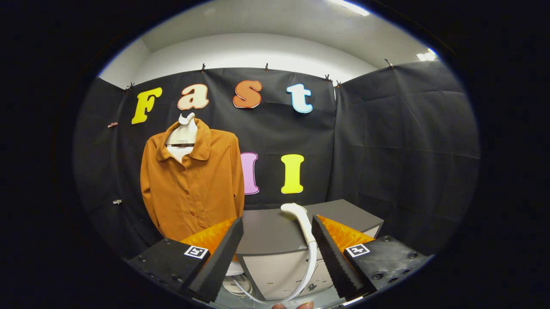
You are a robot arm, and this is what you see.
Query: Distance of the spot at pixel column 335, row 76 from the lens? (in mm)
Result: Around 1074 mm.
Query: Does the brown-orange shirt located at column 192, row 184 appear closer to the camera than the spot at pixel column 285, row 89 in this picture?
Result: yes
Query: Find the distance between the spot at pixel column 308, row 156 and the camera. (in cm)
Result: Roughly 101.7 cm from the viewpoint.
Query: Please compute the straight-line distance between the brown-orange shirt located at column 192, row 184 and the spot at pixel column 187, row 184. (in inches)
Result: 0.8 in
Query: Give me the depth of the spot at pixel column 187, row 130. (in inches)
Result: I'd estimate 17.2 in.
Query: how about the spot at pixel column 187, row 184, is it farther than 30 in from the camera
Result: no
